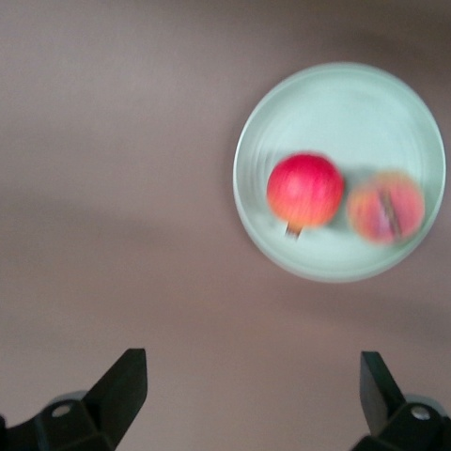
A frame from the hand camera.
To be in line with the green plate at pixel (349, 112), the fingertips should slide 9 cm right.
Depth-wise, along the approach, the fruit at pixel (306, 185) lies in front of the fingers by 21 cm.
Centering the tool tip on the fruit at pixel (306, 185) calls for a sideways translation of 4 cm right.
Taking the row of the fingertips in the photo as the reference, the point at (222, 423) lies below it.
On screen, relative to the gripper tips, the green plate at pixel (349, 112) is higher.
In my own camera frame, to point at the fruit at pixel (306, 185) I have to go up.
